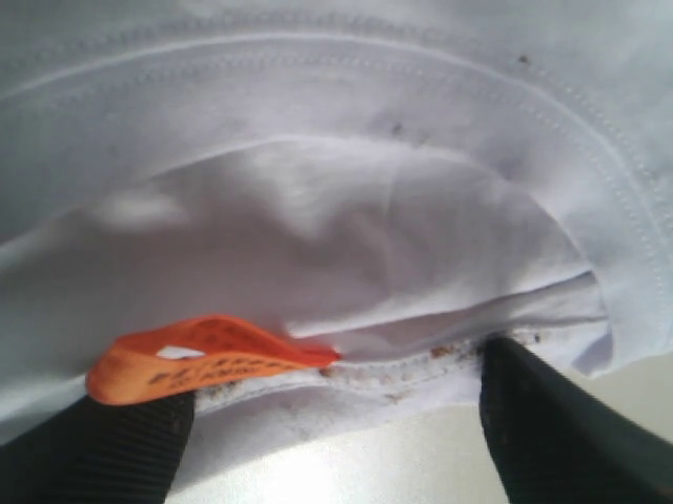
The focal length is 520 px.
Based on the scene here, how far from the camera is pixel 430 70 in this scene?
10.7 centimetres

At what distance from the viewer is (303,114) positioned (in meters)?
0.10

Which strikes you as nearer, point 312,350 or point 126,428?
point 126,428

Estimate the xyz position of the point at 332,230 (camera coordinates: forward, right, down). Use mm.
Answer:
(118, 0, 0)

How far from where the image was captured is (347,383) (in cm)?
12.9

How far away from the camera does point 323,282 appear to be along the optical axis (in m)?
0.12

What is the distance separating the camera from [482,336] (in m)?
0.13

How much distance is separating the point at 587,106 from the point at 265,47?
0.234 feet

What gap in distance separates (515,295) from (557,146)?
3.7 centimetres

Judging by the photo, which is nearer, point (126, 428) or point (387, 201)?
point (126, 428)

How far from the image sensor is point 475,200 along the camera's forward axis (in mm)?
124

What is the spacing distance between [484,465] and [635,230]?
0.299ft

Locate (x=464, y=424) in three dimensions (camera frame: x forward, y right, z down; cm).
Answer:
(16.0, 4.0, 6.0)

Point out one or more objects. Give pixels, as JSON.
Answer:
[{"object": "orange collar tag", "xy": [201, 358]}]

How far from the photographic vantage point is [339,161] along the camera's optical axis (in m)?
0.11

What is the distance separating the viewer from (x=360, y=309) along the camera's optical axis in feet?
0.39

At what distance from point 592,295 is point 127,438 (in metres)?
0.11
